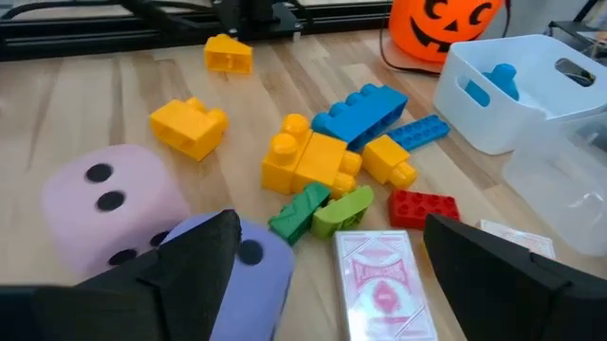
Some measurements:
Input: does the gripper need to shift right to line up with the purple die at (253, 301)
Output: No
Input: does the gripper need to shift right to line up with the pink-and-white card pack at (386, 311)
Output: Yes
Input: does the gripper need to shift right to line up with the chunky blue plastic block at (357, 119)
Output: Yes
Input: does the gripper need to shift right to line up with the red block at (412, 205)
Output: Yes
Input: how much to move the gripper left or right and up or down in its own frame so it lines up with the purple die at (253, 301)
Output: 3.8 cm to the left / 6.9 cm down.
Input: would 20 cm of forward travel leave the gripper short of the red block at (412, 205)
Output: No
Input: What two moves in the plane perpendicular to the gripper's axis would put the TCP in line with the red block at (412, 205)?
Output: 9.4 cm to the right / 7.9 cm down.
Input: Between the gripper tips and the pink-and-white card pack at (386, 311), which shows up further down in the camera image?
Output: The pink-and-white card pack at (386, 311).
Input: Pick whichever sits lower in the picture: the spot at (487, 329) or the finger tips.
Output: The spot at (487, 329).
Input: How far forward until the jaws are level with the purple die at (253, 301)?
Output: Roughly 3.6 cm.
